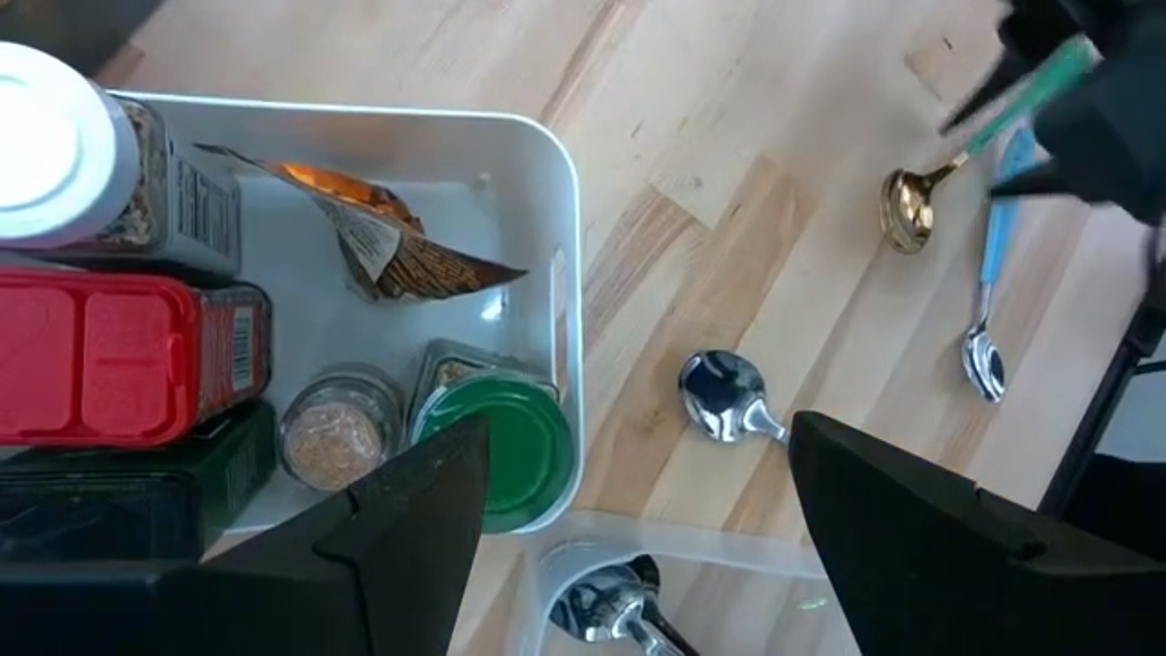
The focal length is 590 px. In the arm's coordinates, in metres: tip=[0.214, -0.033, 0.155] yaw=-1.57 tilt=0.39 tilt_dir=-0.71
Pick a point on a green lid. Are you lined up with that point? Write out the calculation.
Green lid: pixel (532, 445)
Where the gripper would land: (520, 360)
Gap right in the image: about -0.010 m (as if seen from straight overhead; perspective puts the point's pixel right of the landing spot)
Gap up in the image: about -0.014 m
Image right, in the arm's axes = (cos(yaw), sin(yaw)) = (cos(-1.57), sin(-1.57)) = (0.001, -1.000)
Image up, in the arm's axes = (-sin(yaw), cos(yaw)) = (1.000, 0.001)
Move = gap right * image right + gap up * image up = -0.010 * (0.001, -1.000) + (-0.014) * (1.000, 0.001) = (-0.014, 0.010) m
New position = tip + move = (0.214, -0.033) + (-0.014, 0.010) = (0.200, -0.023) m
Distance to move = sqrt((-0.014)^2 + 0.010^2) = 0.017 m
Lined up (within 0.02 m)? 0.017 < 0.02, so yes
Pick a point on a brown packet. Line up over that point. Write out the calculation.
Brown packet: pixel (403, 265)
Where the gripper would land: (520, 360)
Gap right in the image: about -0.045 m
Gap up in the image: about 0.038 m
Image right, in the arm's axes = (cos(yaw), sin(yaw)) = (cos(-1.57), sin(-1.57)) = (0.001, -1.000)
Image up, in the arm's axes = (-sin(yaw), cos(yaw)) = (1.000, 0.001)
Move = gap right * image right + gap up * image up = -0.045 * (0.001, -1.000) + 0.038 * (1.000, 0.001) = (0.038, 0.045) m
New position = tip + move = (0.214, -0.033) + (0.038, 0.045) = (0.252, 0.012) m
Distance to move = sqrt(0.038^2 + 0.045^2) = 0.059 m
Lined up to begin with (within 0.02 m)? 0.059 >= 0.02, so no
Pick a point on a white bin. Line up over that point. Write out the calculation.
White bin: pixel (480, 170)
Where the gripper would land: (520, 360)
Gap right in the image: about -0.017 m
Gap up in the image: about 0.080 m
Image right, in the arm's axes = (cos(yaw), sin(yaw)) = (cos(-1.57), sin(-1.57)) = (0.001, -1.000)
Image up, in the arm's axes = (-sin(yaw), cos(yaw)) = (1.000, 0.001)
Move = gap right * image right + gap up * image up = -0.017 * (0.001, -1.000) + 0.080 * (1.000, 0.001) = (0.080, 0.017) m
New position = tip + move = (0.214, -0.033) + (0.080, 0.017) = (0.294, -0.016) m
Distance to move = sqrt(0.080^2 + 0.017^2) = 0.082 m
Lined up to begin with (within 0.02 m)? 0.082 >= 0.02, so no
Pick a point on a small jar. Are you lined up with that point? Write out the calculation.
Small jar: pixel (341, 430)
Where the gripper would land: (520, 360)
Gap right in the image: about -0.067 m
Gap up in the image: about -0.018 m
Image right, in the arm's axes = (cos(yaw), sin(yaw)) = (cos(-1.57), sin(-1.57)) = (0.001, -1.000)
Image up, in the arm's axes = (-sin(yaw), cos(yaw)) = (1.000, 0.001)
Move = gap right * image right + gap up * image up = -0.067 * (0.001, -1.000) + (-0.018) * (1.000, 0.001) = (-0.018, 0.067) m
New position = tip + move = (0.214, -0.033) + (-0.018, 0.067) = (0.196, 0.034) m
Distance to move = sqrt((-0.018)^2 + 0.067^2) = 0.069 m
Lined up (within 0.02 m)? 0.069 >= 0.02, so no
